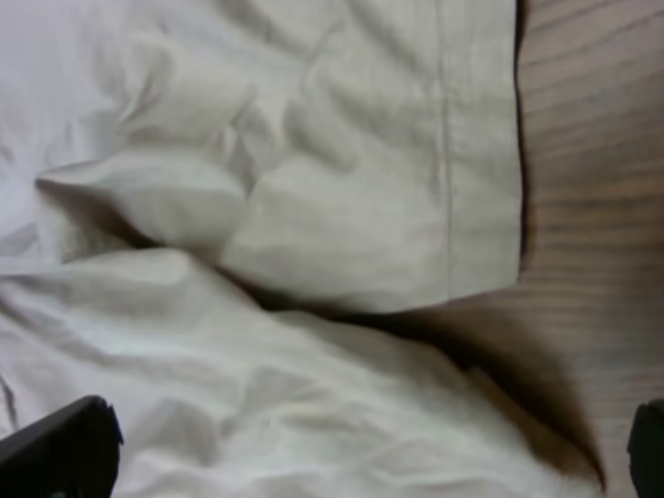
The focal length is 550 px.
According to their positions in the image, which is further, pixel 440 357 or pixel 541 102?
pixel 440 357

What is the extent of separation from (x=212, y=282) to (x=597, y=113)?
0.685ft

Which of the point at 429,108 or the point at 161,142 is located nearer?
the point at 429,108

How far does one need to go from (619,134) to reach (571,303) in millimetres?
71

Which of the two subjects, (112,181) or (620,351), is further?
(112,181)

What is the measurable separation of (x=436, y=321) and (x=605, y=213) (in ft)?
0.297

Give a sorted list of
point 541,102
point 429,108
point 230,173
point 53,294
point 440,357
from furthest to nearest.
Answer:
point 53,294
point 230,173
point 440,357
point 429,108
point 541,102

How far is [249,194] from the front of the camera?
294 mm

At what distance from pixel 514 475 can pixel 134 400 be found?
0.791 ft

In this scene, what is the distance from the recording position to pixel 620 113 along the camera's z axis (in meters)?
0.193

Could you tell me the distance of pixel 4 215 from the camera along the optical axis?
40.5cm

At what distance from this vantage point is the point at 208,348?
31.0cm

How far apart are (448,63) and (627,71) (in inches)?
2.69

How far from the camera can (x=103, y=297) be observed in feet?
1.142

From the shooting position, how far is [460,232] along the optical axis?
0.238 meters

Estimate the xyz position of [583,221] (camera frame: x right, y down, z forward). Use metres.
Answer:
(0.100, -0.011, 0.210)

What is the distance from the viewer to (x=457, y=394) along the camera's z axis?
24.7cm

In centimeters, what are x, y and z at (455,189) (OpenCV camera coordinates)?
(5.4, -2.6, 23.4)

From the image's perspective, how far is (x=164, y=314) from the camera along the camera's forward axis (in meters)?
0.322

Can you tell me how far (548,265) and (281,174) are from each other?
136mm

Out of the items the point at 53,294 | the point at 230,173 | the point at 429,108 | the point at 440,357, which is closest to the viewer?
the point at 429,108

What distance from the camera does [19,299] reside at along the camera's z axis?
1.319 ft

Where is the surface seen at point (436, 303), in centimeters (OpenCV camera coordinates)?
(4.9, 2.5, 25.4)
